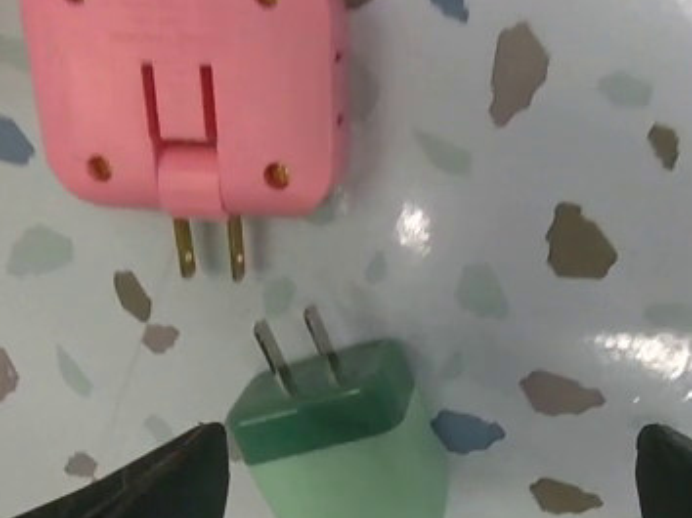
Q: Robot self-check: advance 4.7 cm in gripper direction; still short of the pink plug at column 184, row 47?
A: Yes
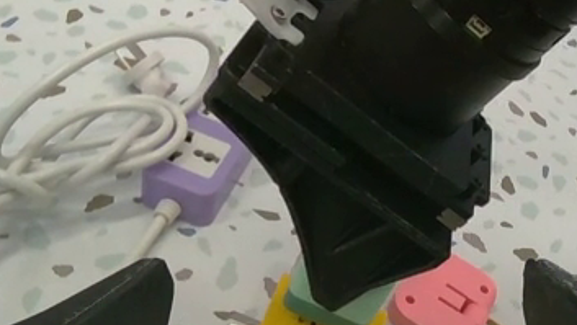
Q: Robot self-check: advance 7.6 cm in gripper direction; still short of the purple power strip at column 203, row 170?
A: Yes
